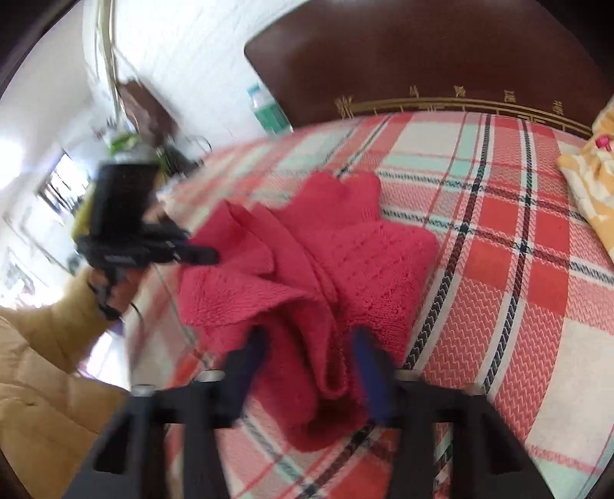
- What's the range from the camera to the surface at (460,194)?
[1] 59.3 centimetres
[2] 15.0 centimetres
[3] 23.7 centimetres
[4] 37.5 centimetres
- 2
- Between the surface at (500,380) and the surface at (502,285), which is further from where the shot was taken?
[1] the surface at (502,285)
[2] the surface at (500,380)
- 1
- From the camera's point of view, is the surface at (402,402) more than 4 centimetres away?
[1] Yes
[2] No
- 1
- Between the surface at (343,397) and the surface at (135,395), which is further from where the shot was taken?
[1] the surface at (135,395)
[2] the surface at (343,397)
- 2
